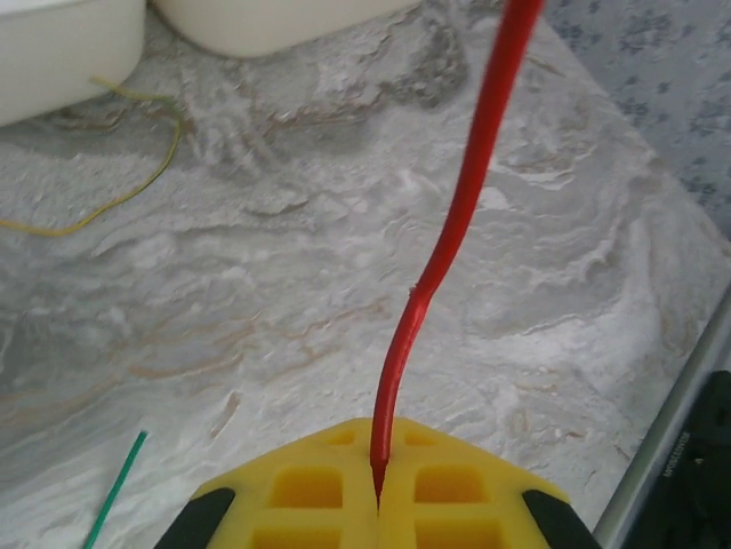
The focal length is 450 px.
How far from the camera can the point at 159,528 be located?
0.193 metres

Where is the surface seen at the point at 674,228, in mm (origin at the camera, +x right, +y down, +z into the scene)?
(284, -44, 416)

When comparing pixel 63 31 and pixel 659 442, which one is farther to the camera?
pixel 659 442

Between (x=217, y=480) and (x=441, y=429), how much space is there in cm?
21.0

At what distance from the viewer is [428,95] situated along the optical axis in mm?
352

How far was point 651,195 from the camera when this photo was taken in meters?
0.420

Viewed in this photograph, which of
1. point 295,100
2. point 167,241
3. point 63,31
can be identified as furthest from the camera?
point 295,100

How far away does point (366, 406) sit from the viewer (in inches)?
9.71

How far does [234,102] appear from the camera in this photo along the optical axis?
0.282m

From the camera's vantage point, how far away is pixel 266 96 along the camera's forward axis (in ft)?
0.960

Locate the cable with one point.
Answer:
(457, 229)

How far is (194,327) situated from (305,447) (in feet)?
0.557

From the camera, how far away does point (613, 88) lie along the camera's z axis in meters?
0.509

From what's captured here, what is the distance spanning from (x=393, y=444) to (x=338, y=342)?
17.8 centimetres

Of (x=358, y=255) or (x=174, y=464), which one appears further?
(x=358, y=255)

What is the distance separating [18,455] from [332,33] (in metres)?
0.321

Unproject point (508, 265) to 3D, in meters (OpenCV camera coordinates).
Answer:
(0.099, -0.007, 0.321)

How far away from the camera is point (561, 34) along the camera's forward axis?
518 mm
